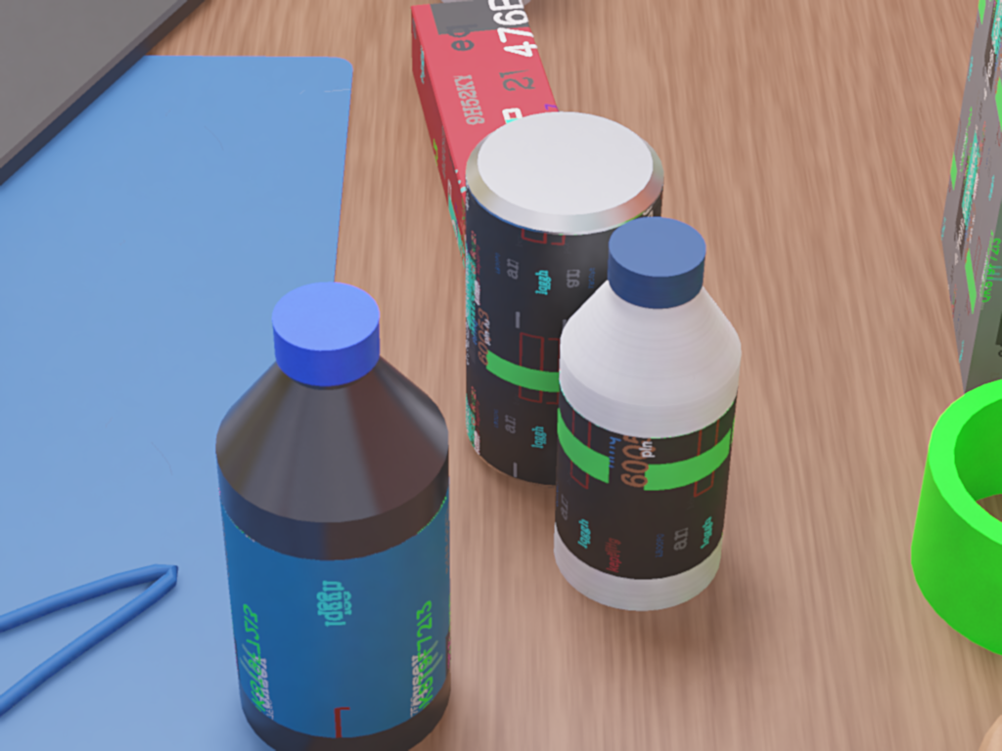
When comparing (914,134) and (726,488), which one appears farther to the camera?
(914,134)

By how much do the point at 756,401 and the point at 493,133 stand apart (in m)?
0.16

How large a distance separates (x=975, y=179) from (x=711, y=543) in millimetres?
187

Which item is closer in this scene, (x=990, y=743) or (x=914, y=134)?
(x=990, y=743)

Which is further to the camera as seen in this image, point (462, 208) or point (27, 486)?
point (462, 208)

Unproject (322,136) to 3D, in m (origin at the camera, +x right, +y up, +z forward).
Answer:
(-0.076, 0.102, 0.982)

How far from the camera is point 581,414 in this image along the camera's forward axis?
734 mm

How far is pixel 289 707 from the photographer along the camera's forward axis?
710 mm

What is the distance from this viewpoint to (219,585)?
0.78 meters

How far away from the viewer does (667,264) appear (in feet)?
2.32

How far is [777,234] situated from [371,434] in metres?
0.33

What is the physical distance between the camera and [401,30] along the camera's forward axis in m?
1.05

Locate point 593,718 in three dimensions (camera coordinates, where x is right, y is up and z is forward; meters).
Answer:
(0.030, -0.110, 0.743)

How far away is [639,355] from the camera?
0.72 meters

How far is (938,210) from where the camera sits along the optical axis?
37.38 inches

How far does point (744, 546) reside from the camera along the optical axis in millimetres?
802

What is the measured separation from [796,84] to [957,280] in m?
0.17

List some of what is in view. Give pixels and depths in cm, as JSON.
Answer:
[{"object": "bottle", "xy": [646, 424], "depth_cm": 72.3}]
